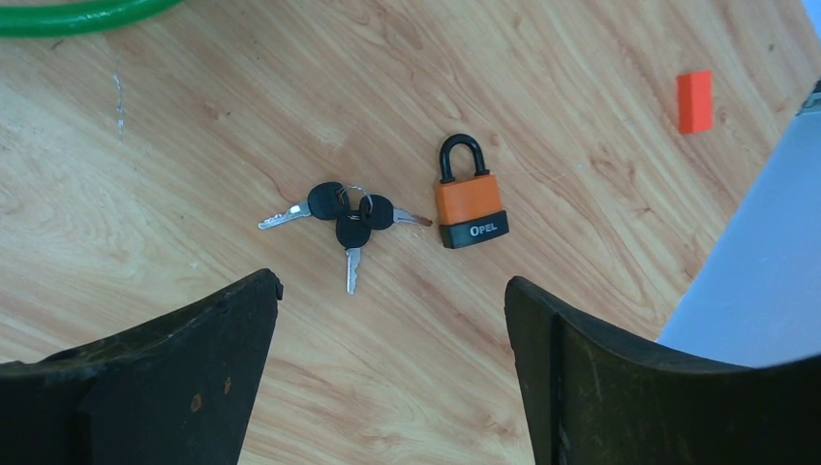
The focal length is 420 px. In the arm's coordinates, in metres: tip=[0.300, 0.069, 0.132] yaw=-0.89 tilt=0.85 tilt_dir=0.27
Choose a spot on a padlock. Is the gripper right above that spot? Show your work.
Padlock: pixel (469, 199)
Spot straight below the gripper: (319, 238)
Error right in the picture ≈ 0.093 m
Error up in the picture ≈ 0.023 m
Picture right, in the arm's axes = (cos(yaw), sin(yaw)) = (cos(-0.89), sin(-0.89)) = (0.629, -0.777)
Picture up, in the arm's axes = (-sin(yaw), cos(yaw)) = (0.777, 0.629)
Move = error right × picture right + error up × picture up = 0.093 × (0.629, -0.777) + 0.023 × (0.777, 0.629) = (0.076, -0.058) m
Target = tip + move = (0.300, 0.069) + (0.076, -0.058) = (0.376, 0.011) m
Distance to move = √(0.076² + (-0.058)²) = 0.096 m
Lined up (within 0.02 m)? 0.096 ≥ 0.02, so no
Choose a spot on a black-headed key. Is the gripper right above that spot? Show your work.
Black-headed key: pixel (351, 230)
Spot straight below the gripper: (319, 238)
Error right in the picture ≈ 0.018 m
Error up in the picture ≈ 0.005 m
Picture right, in the arm's axes = (cos(yaw), sin(yaw)) = (cos(-0.89), sin(-0.89)) = (0.629, -0.777)
Picture up, in the arm's axes = (-sin(yaw), cos(yaw)) = (0.777, 0.629)
Move = error right × picture right + error up × picture up = 0.018 × (0.629, -0.777) + 0.005 × (0.777, 0.629) = (0.015, -0.011) m
Target = tip + move = (0.300, 0.069) + (0.015, -0.011) = (0.315, 0.058) m
Distance to move = √(0.015² + (-0.011)²) = 0.019 m
Lined up (within 0.02 m)? 0.019 < 0.02, so yes
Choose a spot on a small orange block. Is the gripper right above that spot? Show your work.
Small orange block: pixel (696, 81)
Spot straight below the gripper: (319, 238)
Error right in the picture ≈ 0.318 m
Error up in the picture ≈ 0.117 m
Picture right, in the arm's axes = (cos(yaw), sin(yaw)) = (cos(-0.89), sin(-0.89)) = (0.629, -0.777)
Picture up, in the arm's axes = (-sin(yaw), cos(yaw)) = (0.777, 0.629)
Move = error right × picture right + error up × picture up = 0.318 × (0.629, -0.777) + 0.117 × (0.777, 0.629) = (0.291, -0.173) m
Target = tip + move = (0.300, 0.069) + (0.291, -0.173) = (0.591, -0.104) m
Distance to move = √(0.291² + (-0.173)²) = 0.339 m
Lined up (within 0.02 m)? 0.339 ≥ 0.02, so no
